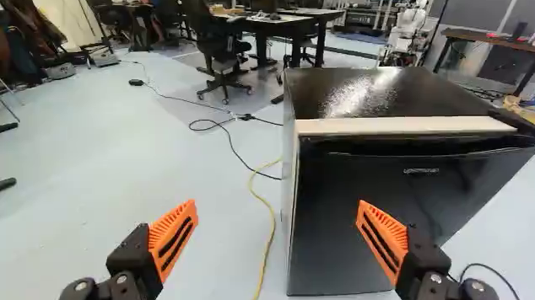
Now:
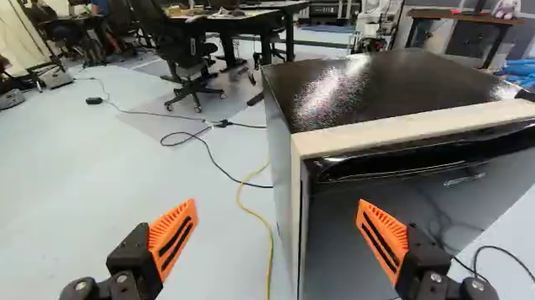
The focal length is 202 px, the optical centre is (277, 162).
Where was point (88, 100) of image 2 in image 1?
[130, 81]
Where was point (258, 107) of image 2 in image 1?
[279, 105]
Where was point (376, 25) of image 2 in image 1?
[409, 40]
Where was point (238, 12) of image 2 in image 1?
[275, 16]
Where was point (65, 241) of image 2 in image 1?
[99, 197]
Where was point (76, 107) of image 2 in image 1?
[119, 86]
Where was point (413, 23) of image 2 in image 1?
[447, 42]
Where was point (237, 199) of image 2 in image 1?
[249, 185]
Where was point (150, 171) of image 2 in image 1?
[177, 150]
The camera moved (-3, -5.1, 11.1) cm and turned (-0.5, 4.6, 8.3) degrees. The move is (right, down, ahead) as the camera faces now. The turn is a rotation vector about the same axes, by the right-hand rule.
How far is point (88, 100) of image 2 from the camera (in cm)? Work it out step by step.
In image 1: (130, 81)
Lens distortion: small
With the camera's turn undone = (130, 81) rotated by (0.5, -4.6, -8.3) degrees = (92, 98)
Parallax in x = 92 - 88 = 4 px, too small to triangulate
Estimated depth ≈ 244.8 cm
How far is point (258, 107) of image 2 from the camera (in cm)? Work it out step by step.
In image 1: (279, 105)
Lens distortion: small
With the camera's turn undone = (279, 105) rotated by (0.5, -4.6, -8.3) degrees = (254, 104)
Parallax in x = 254 - 258 = -4 px, too small to triangulate
Estimated depth ≈ 211.7 cm
